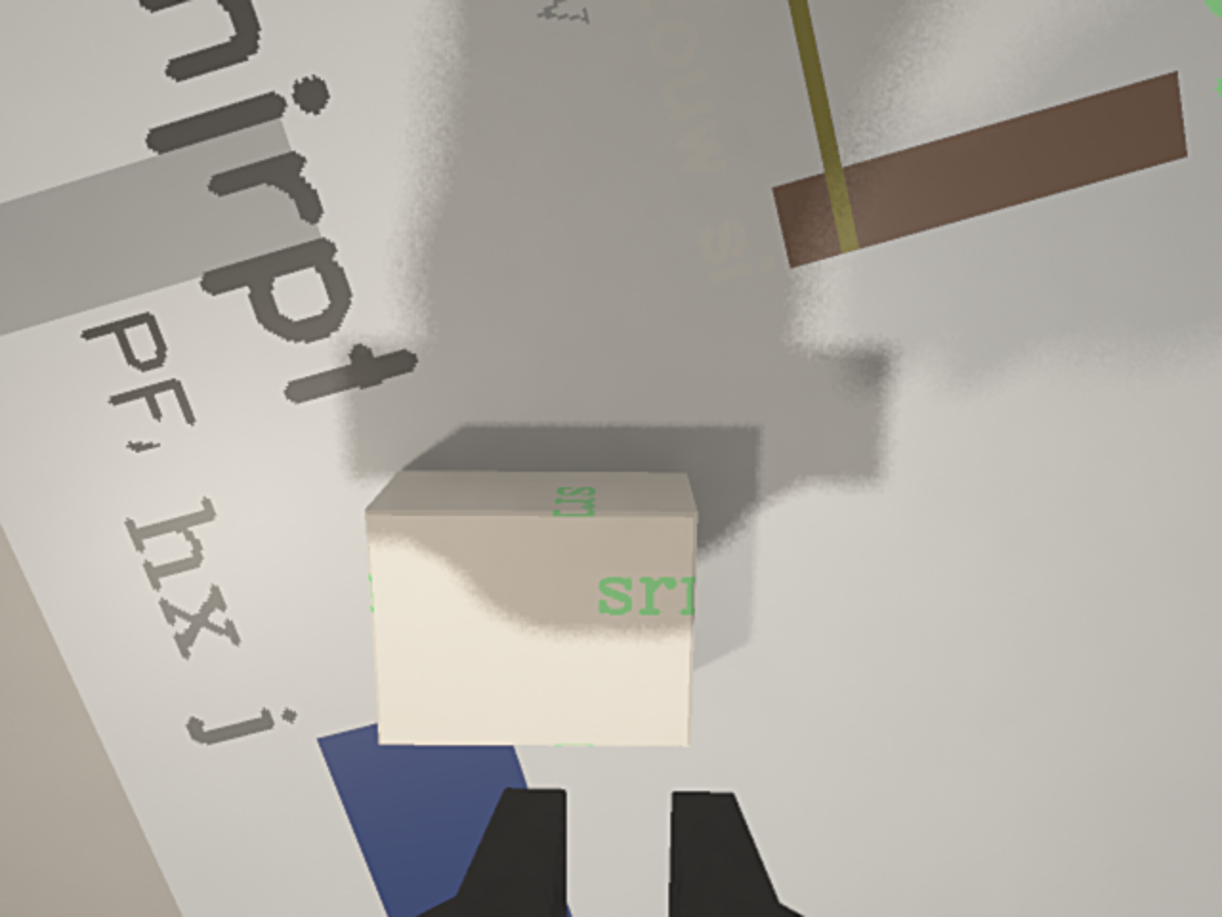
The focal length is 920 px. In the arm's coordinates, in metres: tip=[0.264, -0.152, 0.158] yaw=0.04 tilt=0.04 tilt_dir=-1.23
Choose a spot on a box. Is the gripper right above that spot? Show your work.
Box: at (533, 608)
Going straight down, the gripper lands at: (616, 578)
Gap right in the picture: about -0.015 m
Gap up in the picture: about -0.006 m
Picture right, in the arm's axes = (cos(yaw), sin(yaw)) = (cos(0.04), sin(0.04)) = (0.999, 0.040)
Picture up, in the arm's axes = (-sin(yaw), cos(yaw)) = (-0.040, 0.999)
Move = gap right * picture right + gap up * picture up = -0.015 * (0.999, 0.040) + (-0.006) * (-0.040, 0.999) = (-0.015, -0.007) m
Target = tip + move = (0.264, -0.152) + (-0.015, -0.007) = (0.249, -0.159) m
Length of the move = sqrt((-0.015)^2 + (-0.007)^2) = 0.017 m
Lined up (within 0.02 m)? 0.017 < 0.02, so yes
